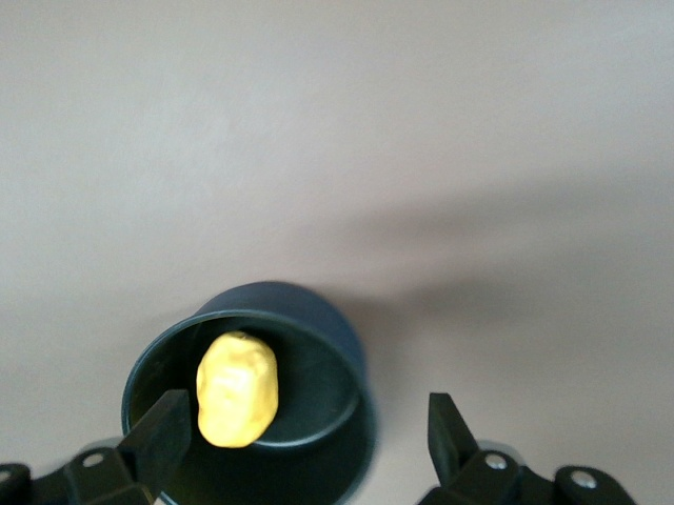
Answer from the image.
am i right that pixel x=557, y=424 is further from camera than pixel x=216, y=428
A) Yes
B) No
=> A) Yes
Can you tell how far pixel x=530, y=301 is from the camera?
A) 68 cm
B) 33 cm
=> B) 33 cm
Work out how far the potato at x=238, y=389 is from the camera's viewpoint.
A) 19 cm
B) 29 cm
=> B) 29 cm
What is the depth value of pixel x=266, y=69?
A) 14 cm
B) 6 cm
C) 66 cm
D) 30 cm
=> D) 30 cm
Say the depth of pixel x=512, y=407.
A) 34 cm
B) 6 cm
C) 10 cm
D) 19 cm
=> A) 34 cm
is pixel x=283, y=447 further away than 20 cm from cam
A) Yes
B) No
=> A) Yes
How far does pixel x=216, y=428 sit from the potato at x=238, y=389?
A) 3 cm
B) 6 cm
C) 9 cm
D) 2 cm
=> A) 3 cm
